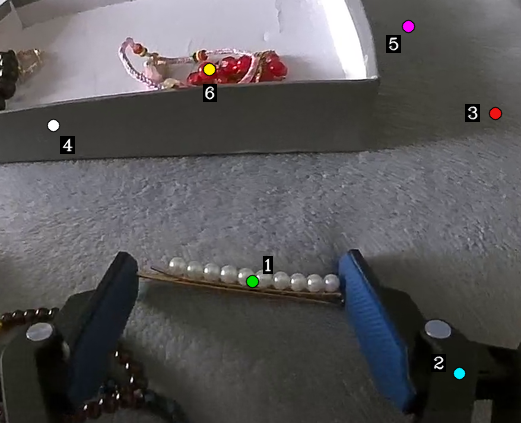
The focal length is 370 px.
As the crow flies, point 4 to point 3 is 0.21 metres.
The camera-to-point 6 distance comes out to 0.17 metres.
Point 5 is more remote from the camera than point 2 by 0.14 metres.
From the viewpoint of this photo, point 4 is 0.13 metres away.
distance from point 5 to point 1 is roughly 0.20 metres
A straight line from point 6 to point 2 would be 0.16 metres long.
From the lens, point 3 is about 0.15 metres away.
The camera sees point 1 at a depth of 0.12 metres.
